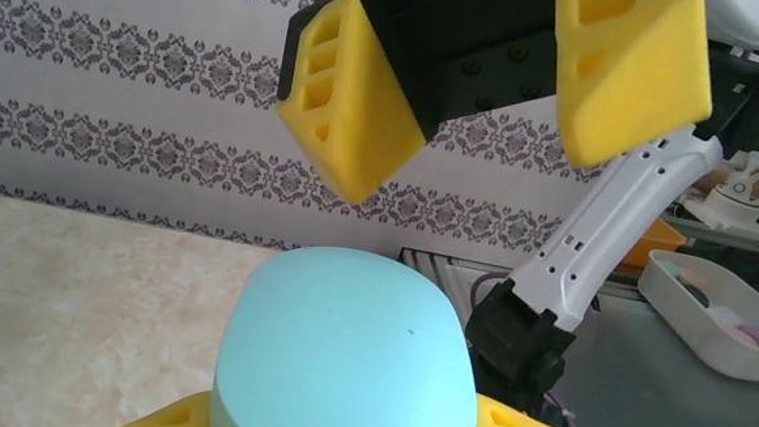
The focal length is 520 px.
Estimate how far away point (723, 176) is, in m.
1.180
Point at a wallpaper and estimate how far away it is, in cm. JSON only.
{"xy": [101, 65], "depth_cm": 66.4}
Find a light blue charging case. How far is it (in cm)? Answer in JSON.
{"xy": [345, 405], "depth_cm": 6.7}
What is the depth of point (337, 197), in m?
0.763
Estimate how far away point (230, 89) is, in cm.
68.1
